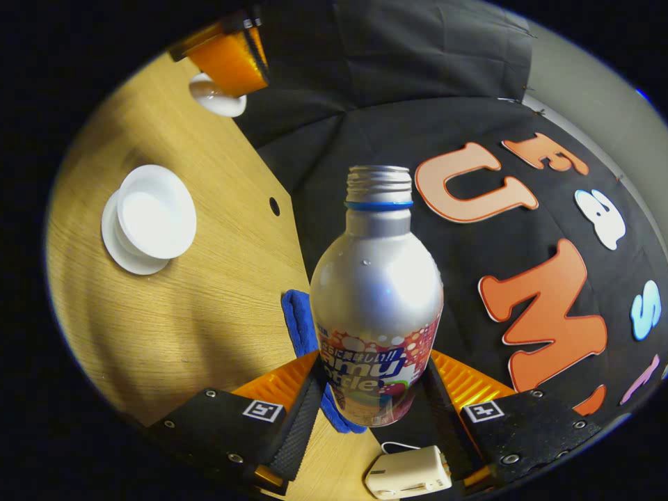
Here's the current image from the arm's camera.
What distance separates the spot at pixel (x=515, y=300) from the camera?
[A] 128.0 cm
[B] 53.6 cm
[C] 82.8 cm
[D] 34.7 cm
D
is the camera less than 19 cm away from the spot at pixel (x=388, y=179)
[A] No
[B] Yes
B
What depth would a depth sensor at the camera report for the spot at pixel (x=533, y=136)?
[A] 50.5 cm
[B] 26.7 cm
A
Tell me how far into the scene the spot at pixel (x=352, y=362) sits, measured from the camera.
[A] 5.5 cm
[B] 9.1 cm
B
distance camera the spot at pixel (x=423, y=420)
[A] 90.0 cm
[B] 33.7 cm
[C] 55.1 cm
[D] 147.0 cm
B
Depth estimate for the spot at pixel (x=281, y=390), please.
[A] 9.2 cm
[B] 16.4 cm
A
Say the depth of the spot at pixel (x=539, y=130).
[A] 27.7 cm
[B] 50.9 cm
B
